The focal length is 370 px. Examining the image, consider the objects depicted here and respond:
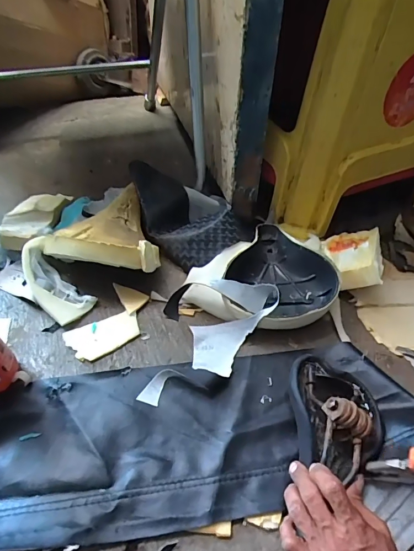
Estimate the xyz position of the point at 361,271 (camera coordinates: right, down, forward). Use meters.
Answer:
(0.247, -0.006, 0.593)

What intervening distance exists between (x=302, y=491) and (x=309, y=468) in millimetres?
27

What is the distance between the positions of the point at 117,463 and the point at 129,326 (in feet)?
0.63

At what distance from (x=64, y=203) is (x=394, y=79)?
578mm

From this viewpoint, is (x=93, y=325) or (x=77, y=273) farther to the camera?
(x=77, y=273)

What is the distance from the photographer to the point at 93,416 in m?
0.49

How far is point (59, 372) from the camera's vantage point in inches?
20.86

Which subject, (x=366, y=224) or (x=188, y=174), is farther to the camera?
(x=188, y=174)

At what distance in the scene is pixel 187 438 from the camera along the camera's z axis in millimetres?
484

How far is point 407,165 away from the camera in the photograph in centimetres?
67.1

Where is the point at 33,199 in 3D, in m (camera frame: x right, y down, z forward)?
(-0.315, -0.139, 0.683)

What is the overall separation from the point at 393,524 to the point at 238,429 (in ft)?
0.67

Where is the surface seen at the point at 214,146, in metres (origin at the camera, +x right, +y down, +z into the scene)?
(0.014, -0.238, 0.693)

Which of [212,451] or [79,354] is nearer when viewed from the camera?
[212,451]

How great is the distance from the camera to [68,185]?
0.79 meters

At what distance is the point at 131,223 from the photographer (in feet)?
2.07

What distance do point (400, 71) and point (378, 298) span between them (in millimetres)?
342

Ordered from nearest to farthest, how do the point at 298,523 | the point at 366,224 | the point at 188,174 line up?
1. the point at 298,523
2. the point at 366,224
3. the point at 188,174

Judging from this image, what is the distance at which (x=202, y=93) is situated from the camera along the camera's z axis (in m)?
0.63

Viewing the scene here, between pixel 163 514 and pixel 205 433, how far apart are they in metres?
0.10

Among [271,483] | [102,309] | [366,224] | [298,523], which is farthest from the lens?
[366,224]

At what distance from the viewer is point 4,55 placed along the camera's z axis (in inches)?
34.86

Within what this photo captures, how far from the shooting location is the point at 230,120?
0.58m
